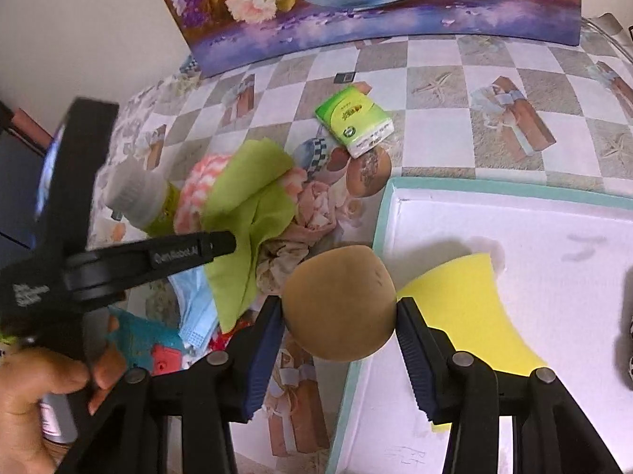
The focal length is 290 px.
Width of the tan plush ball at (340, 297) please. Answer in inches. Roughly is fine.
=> 2
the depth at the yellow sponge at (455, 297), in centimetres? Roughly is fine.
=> 15
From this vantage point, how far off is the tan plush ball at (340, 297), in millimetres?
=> 109
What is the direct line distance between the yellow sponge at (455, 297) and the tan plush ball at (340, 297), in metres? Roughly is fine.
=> 0.08
